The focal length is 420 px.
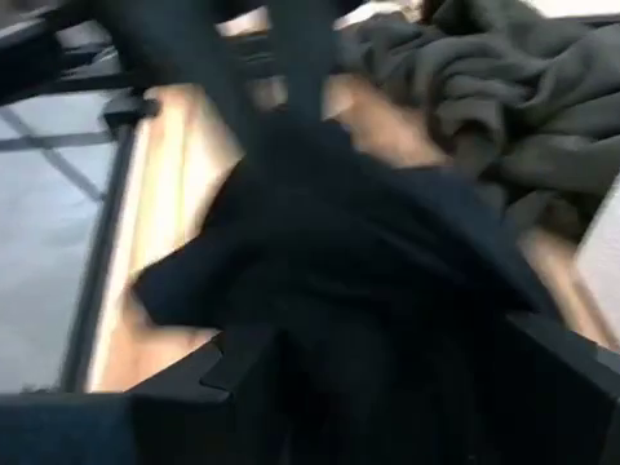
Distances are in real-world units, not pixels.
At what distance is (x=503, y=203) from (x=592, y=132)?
9.3cm

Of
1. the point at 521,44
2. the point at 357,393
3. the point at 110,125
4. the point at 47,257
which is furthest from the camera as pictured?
the point at 47,257

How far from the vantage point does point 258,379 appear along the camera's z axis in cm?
7.0

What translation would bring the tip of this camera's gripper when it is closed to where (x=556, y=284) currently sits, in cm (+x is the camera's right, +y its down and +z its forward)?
(17.6, 2.3, 20.9)

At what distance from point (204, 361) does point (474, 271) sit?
59 mm

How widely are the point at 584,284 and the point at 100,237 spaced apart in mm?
401

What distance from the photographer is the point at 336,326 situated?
0.10m

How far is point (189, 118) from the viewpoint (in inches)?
18.56

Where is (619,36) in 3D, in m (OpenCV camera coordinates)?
(0.280, -0.178, 0.350)

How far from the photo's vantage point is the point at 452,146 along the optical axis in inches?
14.76

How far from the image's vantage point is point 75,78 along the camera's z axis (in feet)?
1.64

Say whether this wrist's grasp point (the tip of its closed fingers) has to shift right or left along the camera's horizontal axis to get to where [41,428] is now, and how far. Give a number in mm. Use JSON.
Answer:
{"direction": "left", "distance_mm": 45}

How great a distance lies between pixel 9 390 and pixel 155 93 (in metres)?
0.91

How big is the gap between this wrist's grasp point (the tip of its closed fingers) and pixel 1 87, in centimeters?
13.6

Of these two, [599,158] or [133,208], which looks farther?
[133,208]

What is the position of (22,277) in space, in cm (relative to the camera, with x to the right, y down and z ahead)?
(-78.2, 12.3, 122.4)

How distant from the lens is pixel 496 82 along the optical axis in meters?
0.34

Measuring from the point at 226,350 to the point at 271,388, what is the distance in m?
0.01

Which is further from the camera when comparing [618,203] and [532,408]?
[618,203]

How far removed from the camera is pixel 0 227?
52.96 inches

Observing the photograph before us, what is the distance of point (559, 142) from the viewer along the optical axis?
32.0 centimetres

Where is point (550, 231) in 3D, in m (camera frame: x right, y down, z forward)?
(0.208, -0.001, 0.341)

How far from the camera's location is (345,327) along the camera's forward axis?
0.10 m

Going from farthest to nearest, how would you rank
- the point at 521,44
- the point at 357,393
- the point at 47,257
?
1. the point at 47,257
2. the point at 521,44
3. the point at 357,393

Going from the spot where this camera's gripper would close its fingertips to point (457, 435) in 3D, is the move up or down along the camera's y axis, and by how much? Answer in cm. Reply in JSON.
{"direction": "down", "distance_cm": 2.7}

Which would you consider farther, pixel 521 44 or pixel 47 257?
pixel 47 257

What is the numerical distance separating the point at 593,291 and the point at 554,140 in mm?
126
